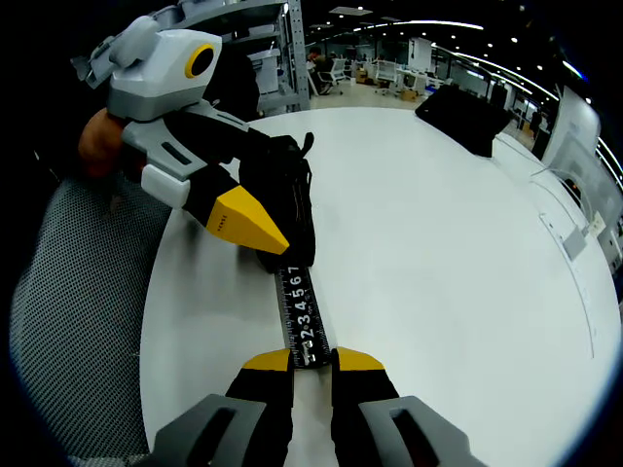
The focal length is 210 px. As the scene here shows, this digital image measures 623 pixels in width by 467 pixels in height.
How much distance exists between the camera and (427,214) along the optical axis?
19.5 centimetres

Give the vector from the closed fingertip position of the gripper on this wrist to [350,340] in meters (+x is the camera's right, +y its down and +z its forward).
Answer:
(0.022, 0.002, 0.004)

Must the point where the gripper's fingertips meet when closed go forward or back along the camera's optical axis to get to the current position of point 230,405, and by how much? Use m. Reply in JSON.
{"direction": "back", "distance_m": 0.077}

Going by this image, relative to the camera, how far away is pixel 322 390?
11.0 centimetres

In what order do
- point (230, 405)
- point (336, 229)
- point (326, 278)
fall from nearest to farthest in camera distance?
point (230, 405), point (326, 278), point (336, 229)

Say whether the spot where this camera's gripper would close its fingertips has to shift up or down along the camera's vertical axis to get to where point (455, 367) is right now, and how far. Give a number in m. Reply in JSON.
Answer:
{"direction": "down", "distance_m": 0.027}

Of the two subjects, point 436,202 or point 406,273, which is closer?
point 406,273

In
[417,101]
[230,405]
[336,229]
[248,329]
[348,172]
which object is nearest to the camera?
[230,405]

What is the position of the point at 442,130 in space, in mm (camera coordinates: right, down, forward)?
(300, -270, 353)

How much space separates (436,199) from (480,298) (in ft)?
0.412

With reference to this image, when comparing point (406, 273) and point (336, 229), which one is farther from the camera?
point (336, 229)

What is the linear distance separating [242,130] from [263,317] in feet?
0.521

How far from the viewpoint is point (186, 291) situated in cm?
15.9

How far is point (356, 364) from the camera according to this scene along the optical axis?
0.282ft

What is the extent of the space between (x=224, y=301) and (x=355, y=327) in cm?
10.4

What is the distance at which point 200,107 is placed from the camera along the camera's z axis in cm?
13.3

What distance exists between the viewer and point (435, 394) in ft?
0.317

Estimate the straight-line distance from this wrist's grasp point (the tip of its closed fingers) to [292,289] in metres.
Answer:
0.040

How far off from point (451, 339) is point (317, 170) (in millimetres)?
233

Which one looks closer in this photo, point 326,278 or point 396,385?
point 396,385

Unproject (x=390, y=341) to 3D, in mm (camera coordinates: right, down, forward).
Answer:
(54, 66, 126)

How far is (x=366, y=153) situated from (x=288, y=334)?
26.6 centimetres

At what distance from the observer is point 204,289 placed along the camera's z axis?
0.160 m

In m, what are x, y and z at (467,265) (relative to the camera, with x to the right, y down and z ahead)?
(0.146, 0.017, 0.155)

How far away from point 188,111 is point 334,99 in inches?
137.98

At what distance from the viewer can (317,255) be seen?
174 mm

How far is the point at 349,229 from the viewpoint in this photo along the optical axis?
188mm
